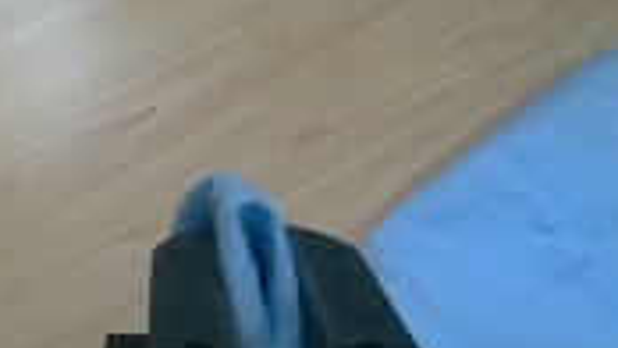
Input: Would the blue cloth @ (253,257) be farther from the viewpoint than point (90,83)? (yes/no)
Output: No.
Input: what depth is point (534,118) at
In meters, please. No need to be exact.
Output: I'd say 0.36 meters.
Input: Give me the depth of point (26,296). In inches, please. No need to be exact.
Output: About 10 inches from the camera.
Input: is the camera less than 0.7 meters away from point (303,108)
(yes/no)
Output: Yes.
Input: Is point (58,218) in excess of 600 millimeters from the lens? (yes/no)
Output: No.
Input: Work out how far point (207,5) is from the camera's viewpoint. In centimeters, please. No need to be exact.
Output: Close to 40 centimeters.
